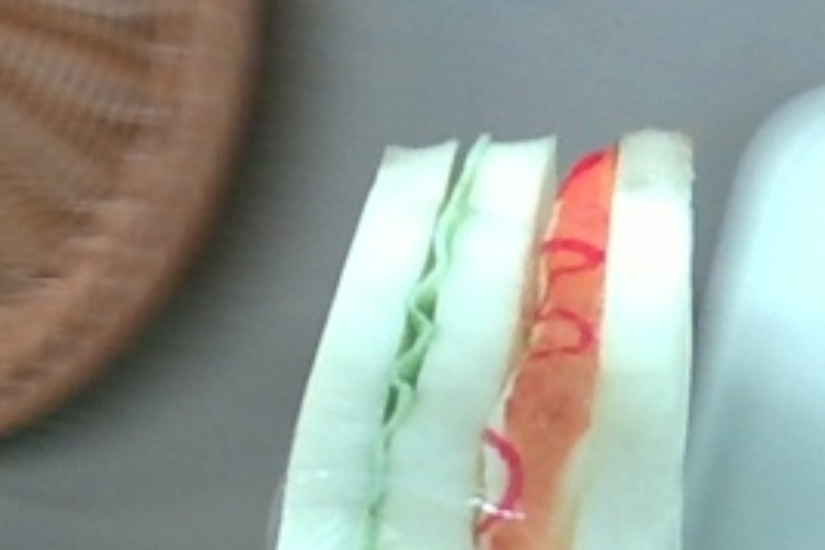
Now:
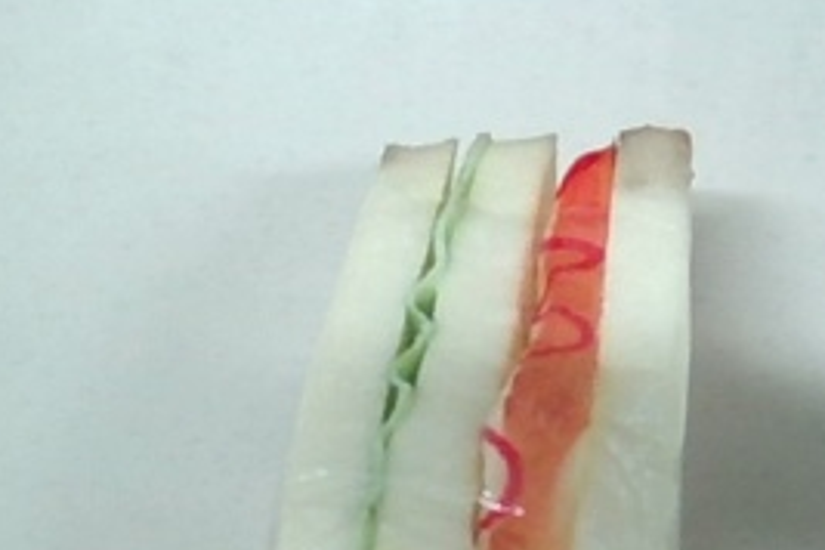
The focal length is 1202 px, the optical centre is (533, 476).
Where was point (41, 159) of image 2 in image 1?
out of view
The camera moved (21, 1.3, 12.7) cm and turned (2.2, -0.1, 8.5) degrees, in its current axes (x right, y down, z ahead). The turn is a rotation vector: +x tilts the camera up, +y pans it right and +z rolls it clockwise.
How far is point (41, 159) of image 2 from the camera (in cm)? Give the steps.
Same point in image 1: out of view, so can't triangulate
Depth ≈ 23.0 cm
